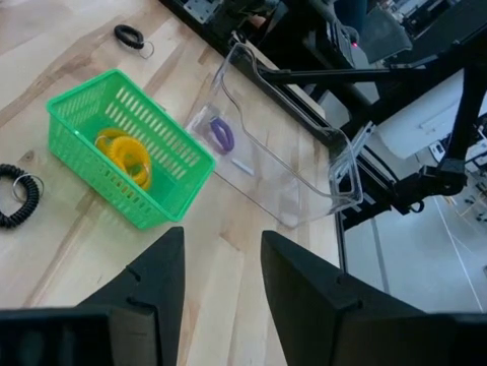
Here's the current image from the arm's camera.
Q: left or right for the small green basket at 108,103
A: Left.
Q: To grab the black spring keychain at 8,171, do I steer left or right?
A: Left.
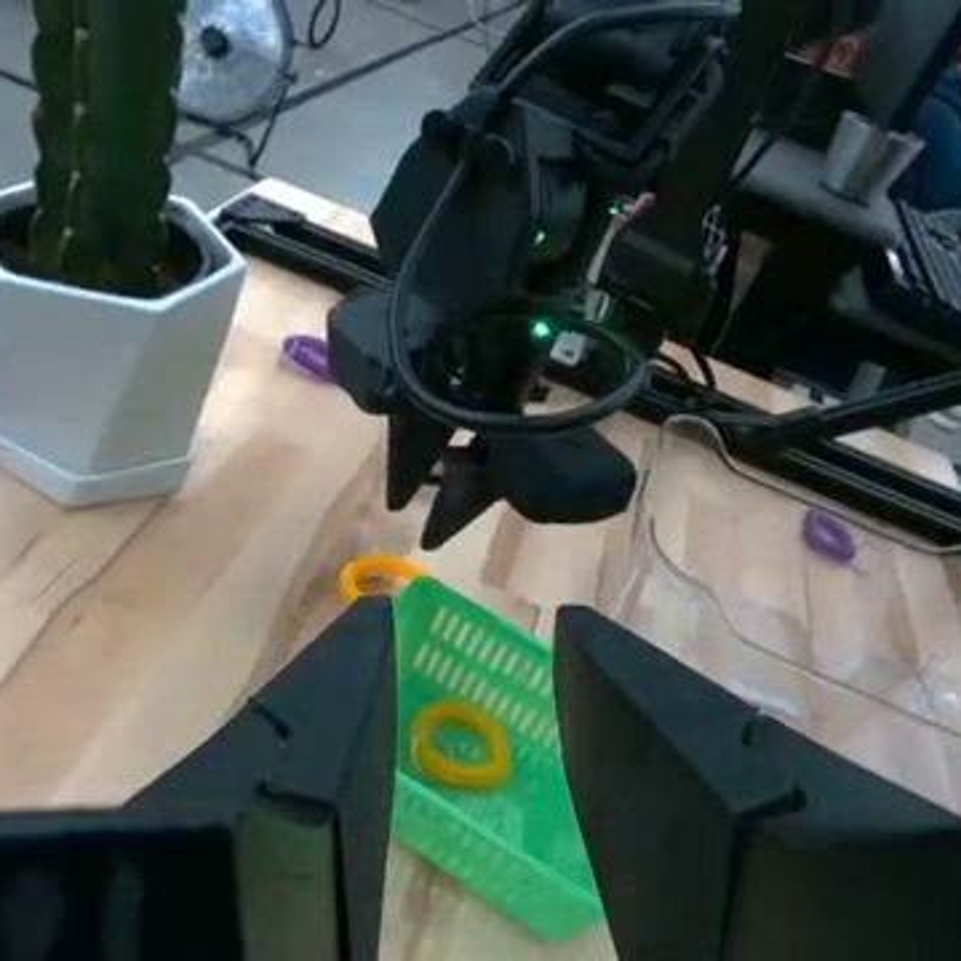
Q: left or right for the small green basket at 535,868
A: Right.
